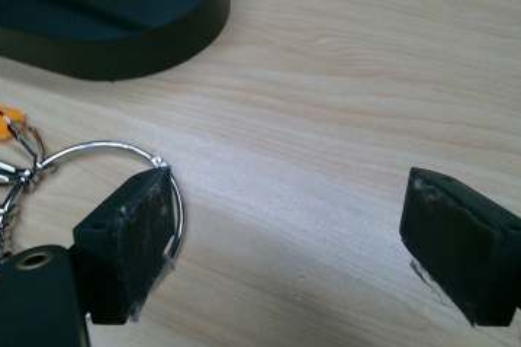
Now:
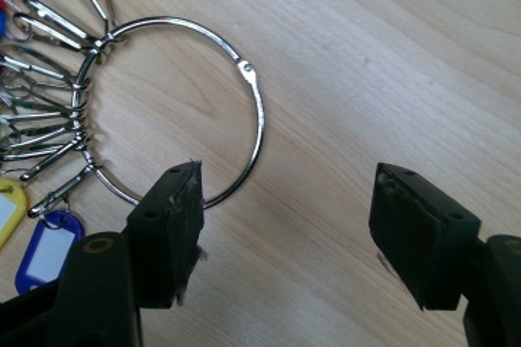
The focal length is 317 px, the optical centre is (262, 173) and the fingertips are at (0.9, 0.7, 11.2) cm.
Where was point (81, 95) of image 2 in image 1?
[6, 218]
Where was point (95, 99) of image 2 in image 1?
[19, 222]
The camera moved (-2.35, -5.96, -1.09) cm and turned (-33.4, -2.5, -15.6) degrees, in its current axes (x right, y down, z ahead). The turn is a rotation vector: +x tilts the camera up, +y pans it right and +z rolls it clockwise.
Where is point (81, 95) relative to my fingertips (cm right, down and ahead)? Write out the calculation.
Match in image 1: (6, 218)
Lens distortion: small
With the camera's turn undone = (6, 218) rotated by (33.4, 2.5, 15.6) degrees = (13, -56)
Disparity in y = -56 - 95 = -151 px
Pixels from centre = -56 - 173 = -229 px
Depth = (focal length * move down - pixels from centre * move ahead) / disparity = (317 * (-5.96) - (-229) * (-1.09)) / (-151) = (-1889.32 - 249.61) / (-151) = -2138.93 / (-151) = 14.2 cm
Right of the camera = (x - centre x) * depth / focal length = (81 - 262) * 14.2 / 317 = -8.1 cm
Down from the camera = (y - centre y) * depth / focal length = (95 - 173) * 14.2 / 317 = -3.5 cm
Offset = (right, down, depth) - fingertips = (-8.1, -3.5, 14.2) - (0.9, 0.7, 11.2) = (-9.0, -4.2, 3.0) cm
Between the fingers? no
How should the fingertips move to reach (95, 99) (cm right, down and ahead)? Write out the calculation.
Match in image 1: (19, 222)
Lens distortion: small
With the camera's turn undone = (19, 222) rotated by (33.4, 2.5, 15.6) degrees = (28, -47)
Disparity in y = -47 - 99 = -146 px
Pixels from centre = -47 - 173 = -220 px
Depth = (focal length * move down - pixels from centre * move ahead) / disparity = (317 * (-5.96) - (-220) * (-1.09)) / (-146) = (-1889.32 - 239.8) / (-146) = -2129.12 / (-146) = 14.6 cm
Right of the camera = (x - centre x) * depth / focal length = (95 - 262) * 14.6 / 317 = -7.7 cm
Down from the camera = (y - centre y) * depth / focal length = (99 - 173) * 14.6 / 317 = -3.4 cm
Offset = (right, down, depth) - fingertips = (-7.7, -3.4, 14.6) - (0.9, 0.7, 11.2) = (-8.6, -4.1, 3.4) cm
Between the fingers? no
